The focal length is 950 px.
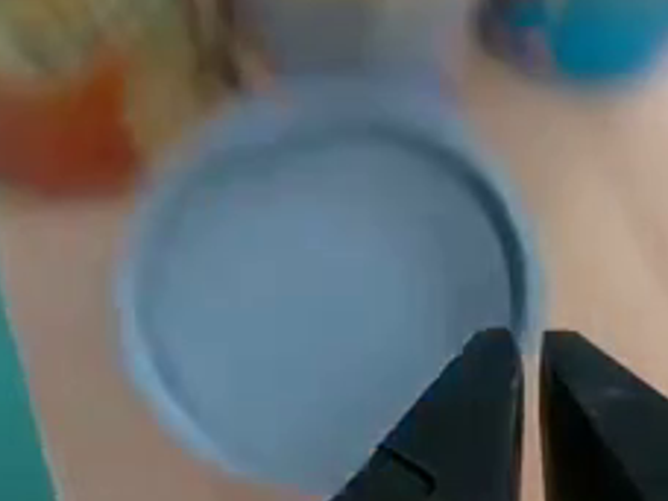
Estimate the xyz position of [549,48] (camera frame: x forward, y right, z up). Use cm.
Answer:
(24.1, 5.6, 5.2)

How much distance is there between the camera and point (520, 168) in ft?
0.81

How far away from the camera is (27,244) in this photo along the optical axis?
236 mm

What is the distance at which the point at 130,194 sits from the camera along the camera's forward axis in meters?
0.24

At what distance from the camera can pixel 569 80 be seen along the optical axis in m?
0.25

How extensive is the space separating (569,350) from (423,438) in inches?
1.00

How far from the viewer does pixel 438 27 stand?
204 mm

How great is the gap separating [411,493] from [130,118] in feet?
0.52

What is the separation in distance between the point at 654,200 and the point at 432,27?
0.08m

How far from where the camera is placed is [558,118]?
9.99 inches

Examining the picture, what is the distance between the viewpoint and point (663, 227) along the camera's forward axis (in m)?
0.24

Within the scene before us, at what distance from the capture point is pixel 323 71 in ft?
0.70

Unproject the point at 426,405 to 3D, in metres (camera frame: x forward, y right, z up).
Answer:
(0.085, 0.008, -0.014)

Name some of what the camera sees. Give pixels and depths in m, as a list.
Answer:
- red-sided can [48,104]: 0.194 m

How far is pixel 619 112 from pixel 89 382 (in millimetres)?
152
